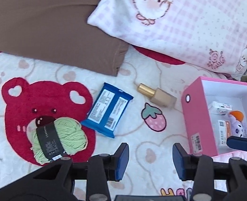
Measure how far the purple toy at 238,125 and the green yarn ball at 59,139 are from each other.
A. 50 cm
B. 31 cm
A
depth from camera for the green yarn ball at 59,139
A. 51 cm
B. 20 cm
C. 32 cm
C
From this vantage point, how far off is the open pink box at 197,111?
A. 91 cm
B. 42 cm
B
depth of the blue snack packet at 107,110
A. 62 cm
B. 29 cm
C. 20 cm
D. 42 cm
D
How much distance separates the camera from the purple toy at 238,125?
A. 6 cm
B. 11 cm
C. 23 cm
D. 46 cm
D
